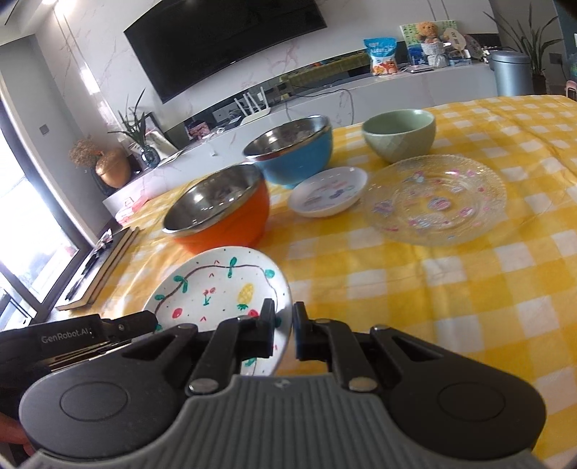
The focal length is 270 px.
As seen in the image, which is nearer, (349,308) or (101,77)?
(349,308)

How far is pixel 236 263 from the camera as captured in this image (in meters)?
0.190

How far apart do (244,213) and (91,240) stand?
251.3 cm

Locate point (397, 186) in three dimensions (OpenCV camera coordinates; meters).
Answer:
(0.121, -0.060, 0.266)

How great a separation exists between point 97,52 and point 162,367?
95.62 inches

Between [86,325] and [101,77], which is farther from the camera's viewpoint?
[101,77]

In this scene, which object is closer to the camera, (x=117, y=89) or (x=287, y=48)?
(x=287, y=48)

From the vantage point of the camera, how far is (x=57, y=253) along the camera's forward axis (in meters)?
1.993

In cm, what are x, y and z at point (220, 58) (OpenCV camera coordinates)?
(-38.2, -110.4, 131.6)

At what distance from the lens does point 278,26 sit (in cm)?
115.0

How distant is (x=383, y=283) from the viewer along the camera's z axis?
7.51 inches

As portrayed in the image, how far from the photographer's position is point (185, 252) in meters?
0.354

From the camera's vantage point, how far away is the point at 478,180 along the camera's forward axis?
0.703 ft

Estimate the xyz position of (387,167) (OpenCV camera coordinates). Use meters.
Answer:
(0.128, -0.094, 0.309)

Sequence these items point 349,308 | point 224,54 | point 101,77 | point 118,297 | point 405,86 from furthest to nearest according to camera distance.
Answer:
point 101,77
point 224,54
point 405,86
point 118,297
point 349,308

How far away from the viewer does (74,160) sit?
169.2 cm

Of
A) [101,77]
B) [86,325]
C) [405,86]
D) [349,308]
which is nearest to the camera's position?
[86,325]

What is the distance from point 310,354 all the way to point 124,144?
239.7cm

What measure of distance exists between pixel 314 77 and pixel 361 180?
4.849 ft

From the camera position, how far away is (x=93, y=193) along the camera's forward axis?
2054mm

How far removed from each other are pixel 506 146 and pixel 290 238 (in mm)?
304

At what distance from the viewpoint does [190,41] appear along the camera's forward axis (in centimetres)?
123.8

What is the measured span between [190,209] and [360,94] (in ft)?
4.194
